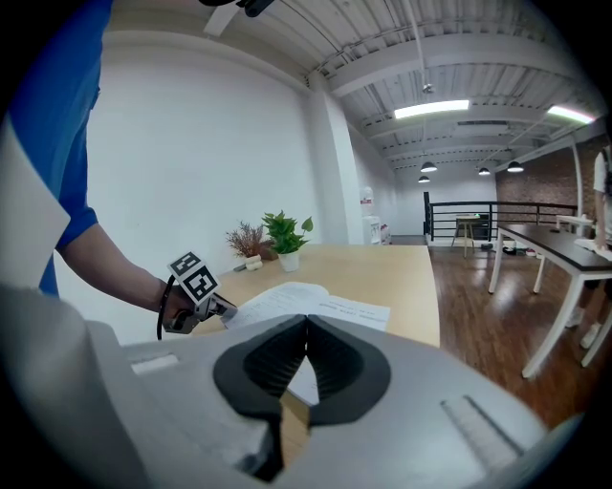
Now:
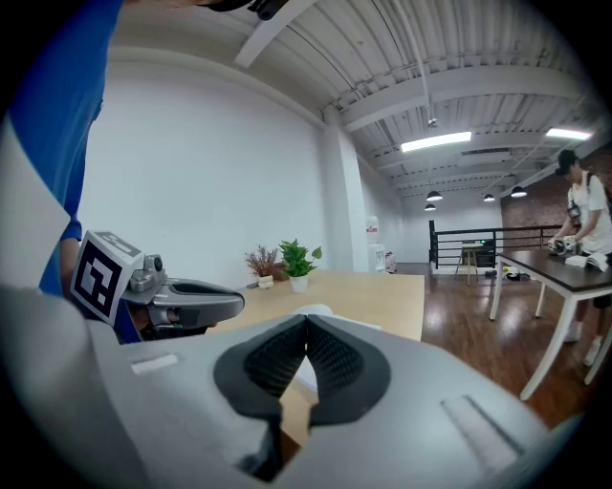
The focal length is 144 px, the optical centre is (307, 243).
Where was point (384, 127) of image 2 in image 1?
[375, 93]
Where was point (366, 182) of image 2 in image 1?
[358, 152]
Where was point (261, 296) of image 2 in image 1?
[250, 279]
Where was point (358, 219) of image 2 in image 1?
[351, 190]
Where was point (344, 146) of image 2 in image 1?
[333, 113]
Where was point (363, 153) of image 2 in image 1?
[354, 121]
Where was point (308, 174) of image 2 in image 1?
[294, 142]
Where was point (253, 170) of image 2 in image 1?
[231, 140]
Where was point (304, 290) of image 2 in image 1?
[296, 269]
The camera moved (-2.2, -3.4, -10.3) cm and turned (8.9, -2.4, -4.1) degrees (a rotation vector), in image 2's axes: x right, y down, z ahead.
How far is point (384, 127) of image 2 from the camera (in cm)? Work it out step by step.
Same point in image 1: (375, 93)
Lens distortion: too large to triangulate
Estimated depth: about 208.8 cm
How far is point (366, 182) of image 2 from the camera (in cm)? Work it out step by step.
Same point in image 1: (358, 152)
Lens distortion: too large to triangulate
Estimated depth: about 295.2 cm
